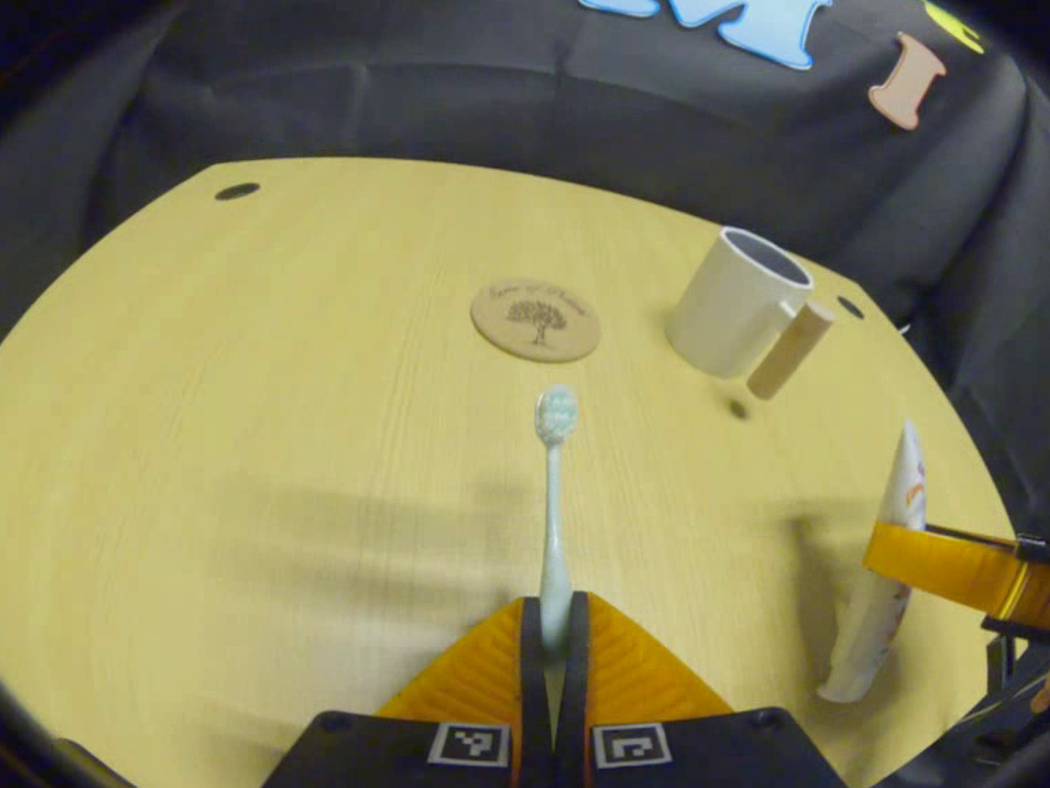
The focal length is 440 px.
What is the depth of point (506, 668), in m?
0.10
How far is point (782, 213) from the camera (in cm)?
66.3
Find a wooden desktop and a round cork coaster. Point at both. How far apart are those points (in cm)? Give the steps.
Wooden desktop: pixel (226, 472), depth ≈ 16.3 cm
Round cork coaster: pixel (538, 321), depth ≈ 29.4 cm
Offset in the image plane ≈ 17.8 cm
Depth offset = 29.4 - 16.3 = 13.1 cm
Distance = sqrt(offset in the image plane^2 + depth offset^2) = sqrt(17.8^2 + 13.1^2) = 22.1 cm
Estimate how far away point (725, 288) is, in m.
0.28
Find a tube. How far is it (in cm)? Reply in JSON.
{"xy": [868, 631], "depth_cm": 14.4}
